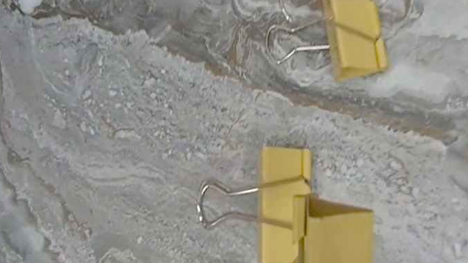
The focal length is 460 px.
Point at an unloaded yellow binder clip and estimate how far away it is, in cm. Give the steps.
Location: (358, 51)
Endpoints: (267, 34), (378, 13)
Size in pixels = sqrt((378 - 267)^2 + (34 - 13)^2) = 113 px
True size: about 5.7 cm
Depth = focal length * true size / size in pixels = 460 * 5.7 / 113 = 23.2 cm
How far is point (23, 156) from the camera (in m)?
0.256
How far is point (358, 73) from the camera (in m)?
0.221
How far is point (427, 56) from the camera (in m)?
0.222
